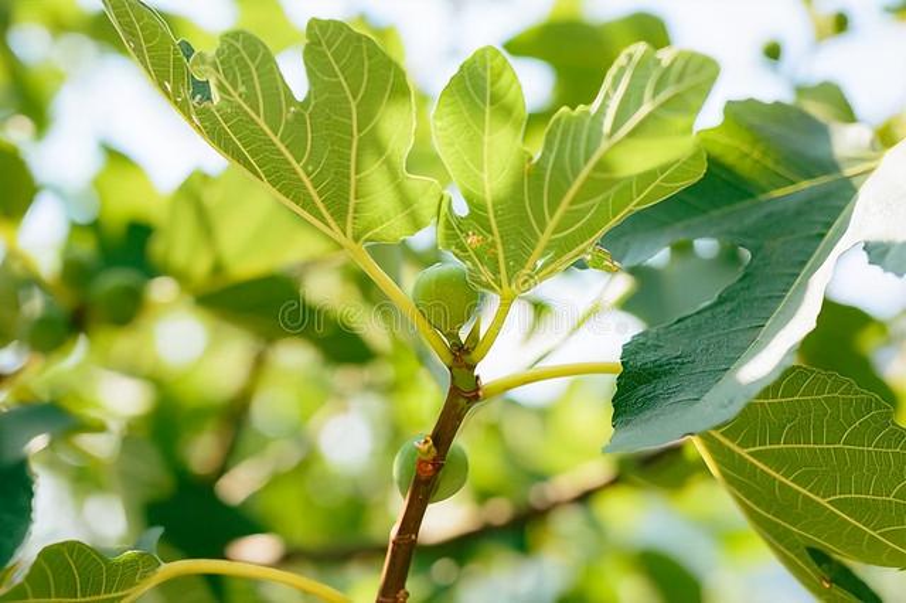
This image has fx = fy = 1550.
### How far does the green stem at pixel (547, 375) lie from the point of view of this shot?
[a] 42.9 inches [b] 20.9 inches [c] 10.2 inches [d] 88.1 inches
[b] 20.9 inches

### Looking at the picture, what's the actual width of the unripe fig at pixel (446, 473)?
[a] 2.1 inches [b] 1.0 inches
[b] 1.0 inches

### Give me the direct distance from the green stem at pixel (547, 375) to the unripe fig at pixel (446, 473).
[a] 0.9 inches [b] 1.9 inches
[b] 1.9 inches

